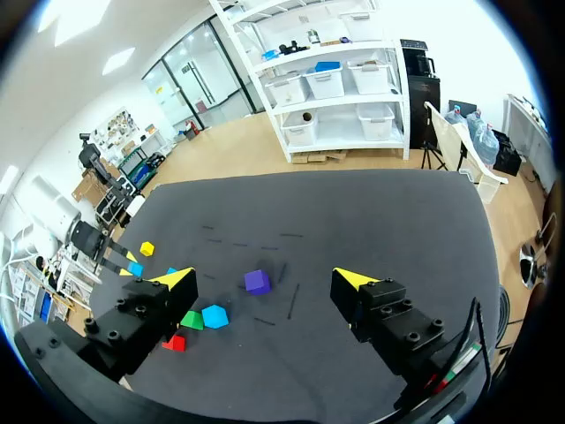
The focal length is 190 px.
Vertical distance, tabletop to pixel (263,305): 0.0cm
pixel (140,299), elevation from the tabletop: 23.1cm
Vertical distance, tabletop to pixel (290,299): 0.0cm
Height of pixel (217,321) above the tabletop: 2.4cm
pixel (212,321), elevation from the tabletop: 2.8cm
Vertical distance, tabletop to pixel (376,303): 19.2cm
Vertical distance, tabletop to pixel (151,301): 22.7cm
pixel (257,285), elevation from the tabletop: 2.9cm
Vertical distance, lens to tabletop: 27.5cm
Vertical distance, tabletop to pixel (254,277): 3.0cm
